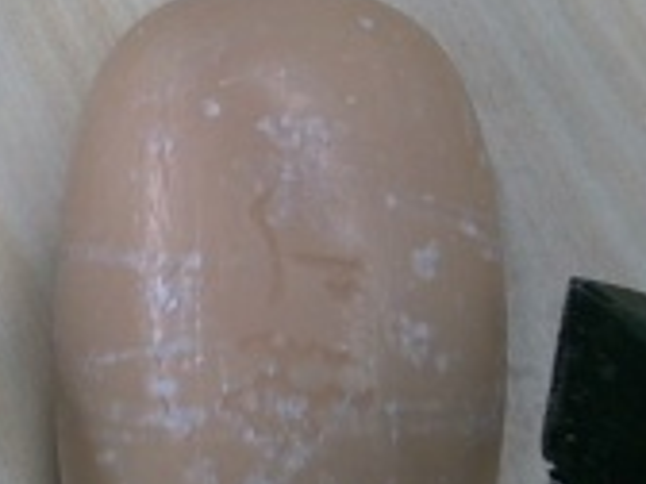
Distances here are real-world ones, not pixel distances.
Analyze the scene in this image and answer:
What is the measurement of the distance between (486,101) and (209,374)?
66mm

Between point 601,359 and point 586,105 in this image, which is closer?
point 601,359

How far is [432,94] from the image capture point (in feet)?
0.370

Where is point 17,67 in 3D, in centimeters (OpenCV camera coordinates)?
(-4.7, -2.7, 12.3)

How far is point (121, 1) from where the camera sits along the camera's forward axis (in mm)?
127

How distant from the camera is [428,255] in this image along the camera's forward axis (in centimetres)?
10.7

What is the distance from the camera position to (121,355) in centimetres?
9.9

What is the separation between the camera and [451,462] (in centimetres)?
10.6

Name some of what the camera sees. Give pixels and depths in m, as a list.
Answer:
- soap bar (282,320): 0.102 m

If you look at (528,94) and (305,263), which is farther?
(528,94)

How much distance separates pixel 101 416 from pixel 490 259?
53mm

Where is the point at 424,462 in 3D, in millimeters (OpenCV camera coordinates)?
(12, 27, 104)

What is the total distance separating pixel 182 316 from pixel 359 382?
23 millimetres

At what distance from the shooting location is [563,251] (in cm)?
13.8

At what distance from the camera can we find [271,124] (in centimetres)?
10.5

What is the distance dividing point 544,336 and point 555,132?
3.2 centimetres

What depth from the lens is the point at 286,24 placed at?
11.0 cm

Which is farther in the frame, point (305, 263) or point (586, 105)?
point (586, 105)
